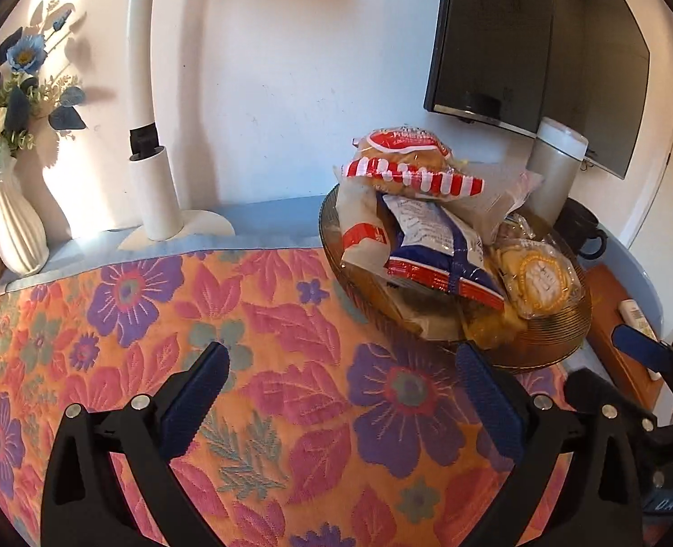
Prompt: How far does the camera sit from the blue-and-white packet? Measure in millimeters.
Response: 156 millimeters

Prompt: How far back from the red-and-white striped packet at (408, 167) is the surface at (168, 141) along the optical axis? Measure in millimeters.
Response: 84 millimeters

Prompt: How far off is the surface at (428, 443) from whoever took this picture? Measure in millimeters.
Response: 160 millimeters

Prompt: Is a brown ribbed bowl in the frame?
Response: yes

Prompt: Quick one: depth of the round yellow biscuit pack? Measure in millimeters.
Response: 184 millimeters

Prompt: So how far is the surface at (497, 338) from the surface at (402, 256)? Measure in millimeters.
Response: 107 millimeters

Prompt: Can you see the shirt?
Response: no

